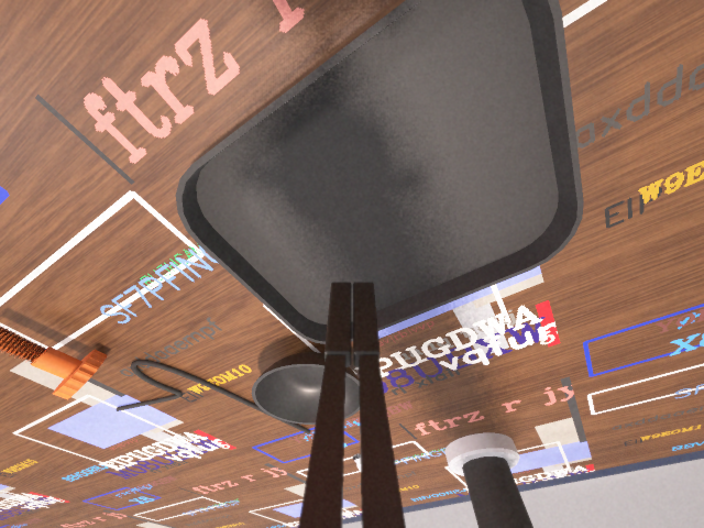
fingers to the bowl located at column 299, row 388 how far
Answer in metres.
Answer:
0.209
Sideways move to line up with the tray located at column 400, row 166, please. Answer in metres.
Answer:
0.026 to the right
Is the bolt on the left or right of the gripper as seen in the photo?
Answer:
left
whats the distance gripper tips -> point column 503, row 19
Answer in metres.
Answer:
0.130
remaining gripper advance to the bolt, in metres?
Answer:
0.048
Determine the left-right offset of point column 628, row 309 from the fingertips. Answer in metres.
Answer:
0.223 to the right
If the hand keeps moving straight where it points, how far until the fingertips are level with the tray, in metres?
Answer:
0.073
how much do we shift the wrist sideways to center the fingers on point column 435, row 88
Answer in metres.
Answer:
0.039 to the right
